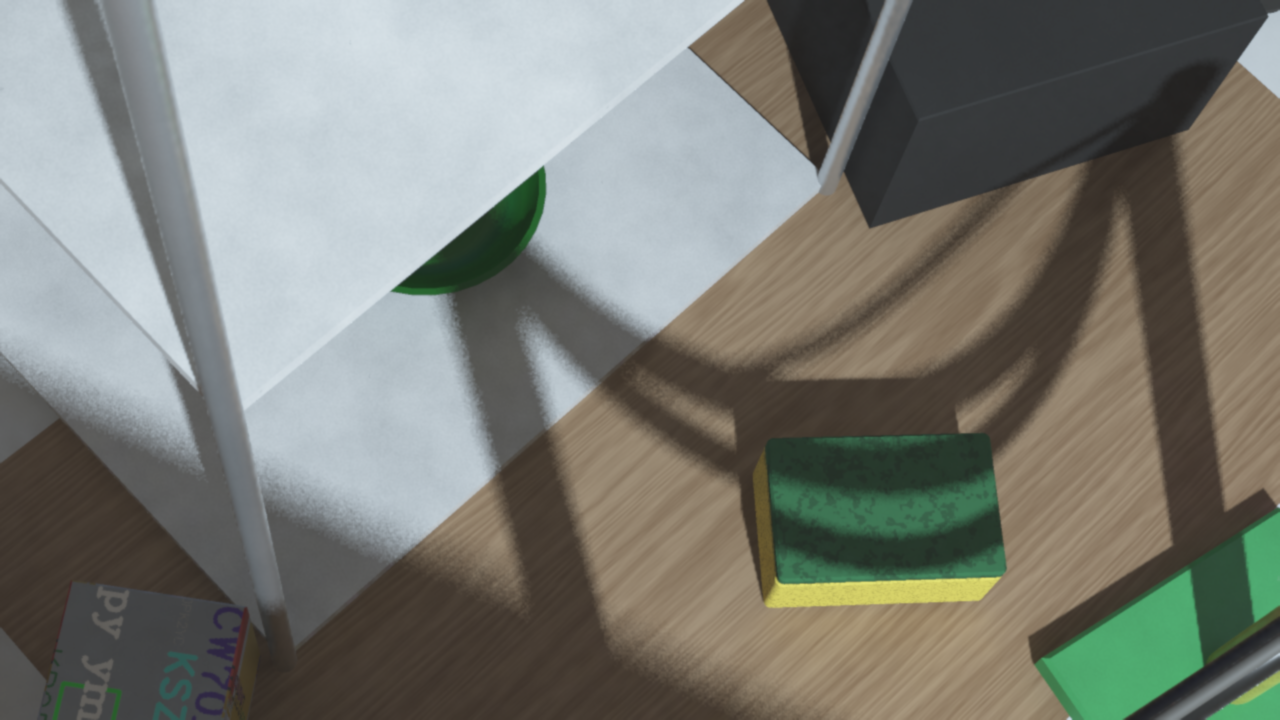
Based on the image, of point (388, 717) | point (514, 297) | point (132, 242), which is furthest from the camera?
point (514, 297)

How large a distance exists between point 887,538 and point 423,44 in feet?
0.984

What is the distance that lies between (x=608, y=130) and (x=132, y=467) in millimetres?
244

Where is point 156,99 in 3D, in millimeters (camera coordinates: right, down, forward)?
(-91, -49, 397)

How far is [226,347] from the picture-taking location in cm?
51.7

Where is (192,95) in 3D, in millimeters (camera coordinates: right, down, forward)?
(-126, -75, 600)

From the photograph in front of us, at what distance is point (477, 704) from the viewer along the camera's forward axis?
81.3 cm

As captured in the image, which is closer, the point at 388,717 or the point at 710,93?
the point at 388,717

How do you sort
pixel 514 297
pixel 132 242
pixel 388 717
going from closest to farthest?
pixel 132 242 → pixel 388 717 → pixel 514 297

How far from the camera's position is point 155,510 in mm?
823

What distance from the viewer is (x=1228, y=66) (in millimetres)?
885

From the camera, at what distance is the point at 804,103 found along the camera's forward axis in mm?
926

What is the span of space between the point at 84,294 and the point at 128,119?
27.4 centimetres

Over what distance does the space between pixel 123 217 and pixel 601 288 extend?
31.9cm

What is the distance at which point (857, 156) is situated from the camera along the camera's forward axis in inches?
35.13

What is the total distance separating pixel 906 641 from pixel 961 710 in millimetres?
34

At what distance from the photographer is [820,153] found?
0.918 m

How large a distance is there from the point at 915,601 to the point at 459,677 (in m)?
0.182

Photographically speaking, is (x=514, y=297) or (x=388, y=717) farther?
(x=514, y=297)

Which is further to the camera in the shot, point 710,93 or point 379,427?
point 710,93

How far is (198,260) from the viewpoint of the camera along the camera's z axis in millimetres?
465

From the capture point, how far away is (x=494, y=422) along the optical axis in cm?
85.0

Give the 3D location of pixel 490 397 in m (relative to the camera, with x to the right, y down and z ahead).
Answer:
(-0.060, 0.015, 0.854)
